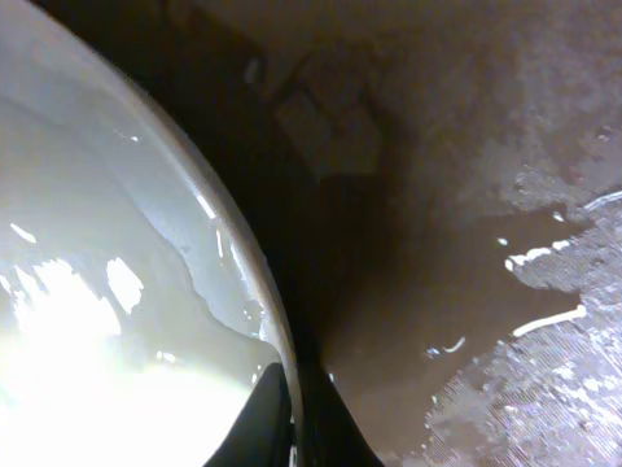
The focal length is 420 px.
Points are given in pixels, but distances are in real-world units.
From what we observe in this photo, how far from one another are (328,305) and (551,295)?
0.139 ft

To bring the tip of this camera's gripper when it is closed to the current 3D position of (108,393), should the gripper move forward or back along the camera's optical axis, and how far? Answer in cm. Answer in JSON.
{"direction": "forward", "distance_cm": 2.7}

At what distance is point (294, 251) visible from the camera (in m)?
0.089

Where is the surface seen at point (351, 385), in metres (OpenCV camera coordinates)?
(0.009, 0.035, 0.097)

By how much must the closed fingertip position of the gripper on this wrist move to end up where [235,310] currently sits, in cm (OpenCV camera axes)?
(-1.4, -1.7, 0.3)

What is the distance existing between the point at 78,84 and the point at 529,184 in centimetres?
9.3

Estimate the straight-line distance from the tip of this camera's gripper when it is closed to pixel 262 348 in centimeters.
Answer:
1.1

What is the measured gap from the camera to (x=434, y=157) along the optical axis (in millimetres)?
76

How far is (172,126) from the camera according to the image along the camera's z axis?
8.8 cm

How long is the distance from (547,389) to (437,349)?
22 mm

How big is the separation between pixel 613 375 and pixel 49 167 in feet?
0.421

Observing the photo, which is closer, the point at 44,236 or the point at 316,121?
the point at 316,121

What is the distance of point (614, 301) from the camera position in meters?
0.076

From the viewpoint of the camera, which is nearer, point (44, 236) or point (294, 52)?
point (294, 52)

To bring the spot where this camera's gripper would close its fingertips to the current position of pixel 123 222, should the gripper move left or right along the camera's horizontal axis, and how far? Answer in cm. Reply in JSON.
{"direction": "left", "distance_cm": 4.1}

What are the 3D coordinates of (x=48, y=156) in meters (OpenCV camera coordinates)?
(-0.063, -0.018, 0.097)

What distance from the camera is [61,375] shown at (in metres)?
0.124

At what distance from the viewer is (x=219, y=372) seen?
106 mm

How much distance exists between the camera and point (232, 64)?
0.079 metres

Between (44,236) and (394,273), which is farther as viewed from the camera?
(44,236)

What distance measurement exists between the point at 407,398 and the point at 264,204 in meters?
0.053

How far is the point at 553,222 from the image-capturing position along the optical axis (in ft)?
0.244

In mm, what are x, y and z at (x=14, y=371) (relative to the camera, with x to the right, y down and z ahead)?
(-94, 44, 129)

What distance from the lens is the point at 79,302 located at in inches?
4.40
